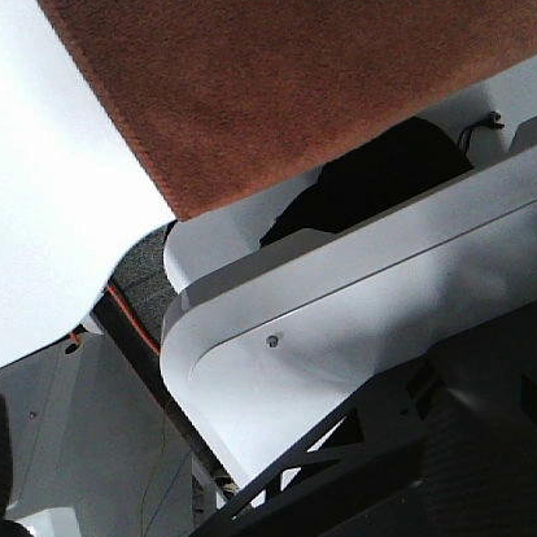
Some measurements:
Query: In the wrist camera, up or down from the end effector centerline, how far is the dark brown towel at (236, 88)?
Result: 5.3 centimetres up
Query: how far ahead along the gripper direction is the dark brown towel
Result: roughly 12.0 centimetres
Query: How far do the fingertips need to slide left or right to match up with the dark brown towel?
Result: 0.8 centimetres right
